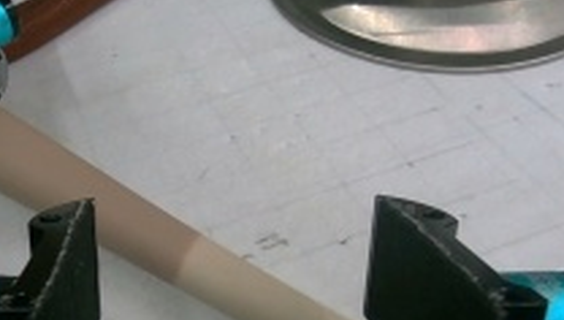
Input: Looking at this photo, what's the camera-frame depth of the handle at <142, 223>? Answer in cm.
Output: 13.8cm
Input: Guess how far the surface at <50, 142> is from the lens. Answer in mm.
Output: 157mm
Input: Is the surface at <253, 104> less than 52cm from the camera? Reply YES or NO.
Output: YES
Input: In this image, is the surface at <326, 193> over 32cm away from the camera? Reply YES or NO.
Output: NO
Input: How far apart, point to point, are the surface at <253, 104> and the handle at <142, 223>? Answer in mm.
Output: 95mm
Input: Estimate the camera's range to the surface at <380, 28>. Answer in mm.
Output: 254mm
